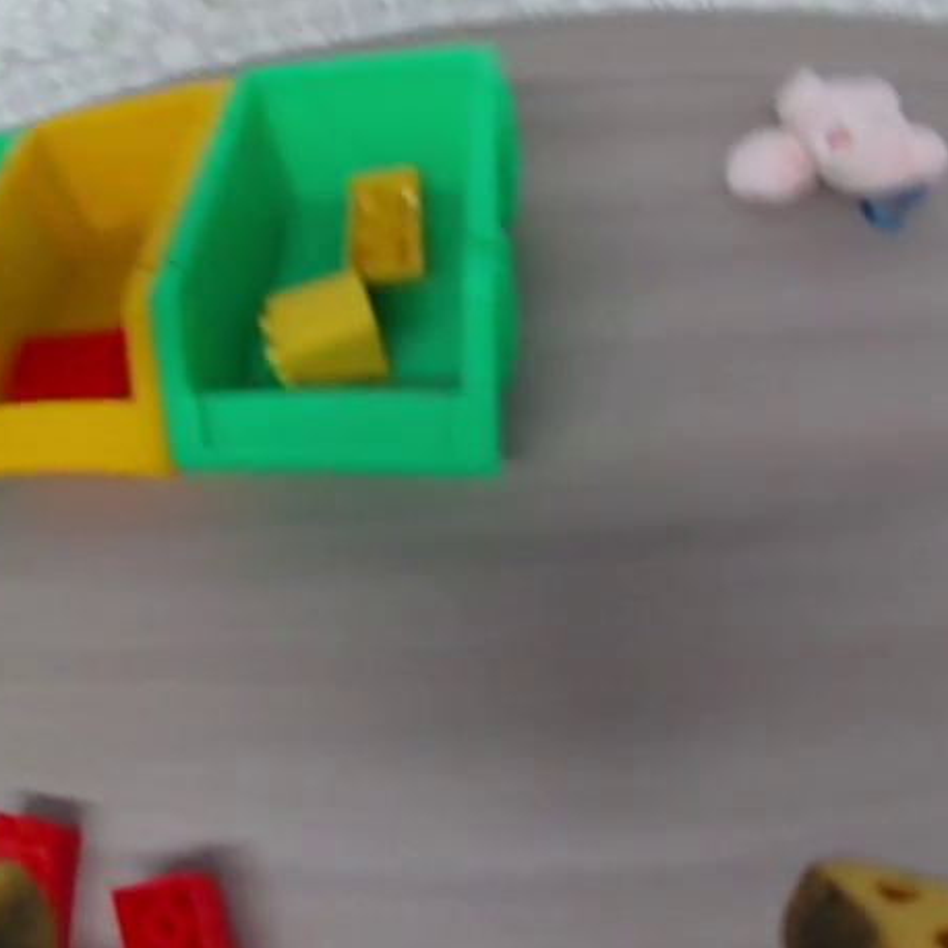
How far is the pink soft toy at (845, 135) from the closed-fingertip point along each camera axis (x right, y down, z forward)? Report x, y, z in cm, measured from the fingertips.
(18.3, -21.0, 23.1)
